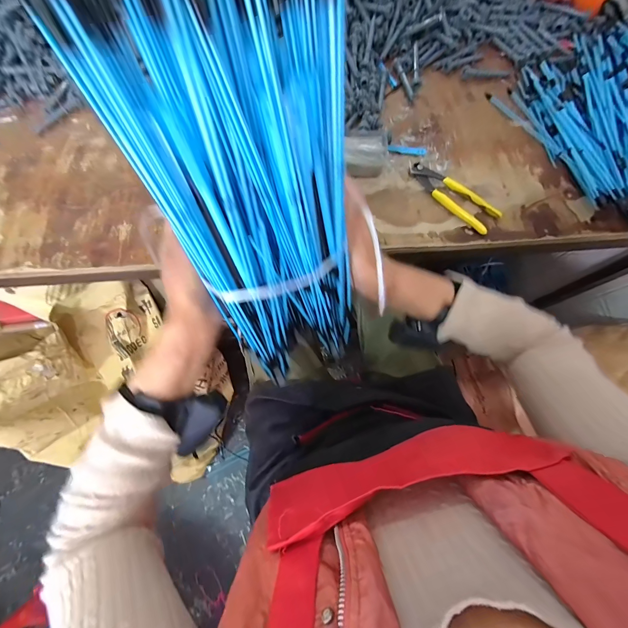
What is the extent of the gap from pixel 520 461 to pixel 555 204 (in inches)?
19.26

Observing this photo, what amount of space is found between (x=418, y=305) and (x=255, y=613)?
11.22 inches

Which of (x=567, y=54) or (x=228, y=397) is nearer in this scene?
(x=567, y=54)

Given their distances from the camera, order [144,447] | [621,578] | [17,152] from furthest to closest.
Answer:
[17,152]
[144,447]
[621,578]

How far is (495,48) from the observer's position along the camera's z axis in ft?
2.079

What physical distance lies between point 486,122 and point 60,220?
0.784 meters

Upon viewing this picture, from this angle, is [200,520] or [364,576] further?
[200,520]

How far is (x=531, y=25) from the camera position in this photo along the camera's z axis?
63.3 cm

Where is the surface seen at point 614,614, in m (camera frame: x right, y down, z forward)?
(0.131, 0.131, 0.128)

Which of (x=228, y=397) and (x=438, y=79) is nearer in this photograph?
(x=438, y=79)

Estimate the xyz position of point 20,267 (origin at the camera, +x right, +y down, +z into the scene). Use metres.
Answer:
(-0.459, -0.072, 0.460)

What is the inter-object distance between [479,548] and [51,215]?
69.0cm

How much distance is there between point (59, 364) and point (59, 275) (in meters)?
0.278

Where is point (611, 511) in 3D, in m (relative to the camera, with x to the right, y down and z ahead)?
(0.162, 0.107, 0.160)

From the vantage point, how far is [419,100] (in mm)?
577

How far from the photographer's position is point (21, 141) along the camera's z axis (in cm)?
53.0

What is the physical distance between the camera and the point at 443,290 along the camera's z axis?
0.321 meters

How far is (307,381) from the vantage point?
1.666 ft

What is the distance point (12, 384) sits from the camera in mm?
568

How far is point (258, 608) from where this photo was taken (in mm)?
176

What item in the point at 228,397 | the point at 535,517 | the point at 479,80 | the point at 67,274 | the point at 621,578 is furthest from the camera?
the point at 228,397

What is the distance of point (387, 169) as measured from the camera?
52.3 cm

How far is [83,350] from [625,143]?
1.182m
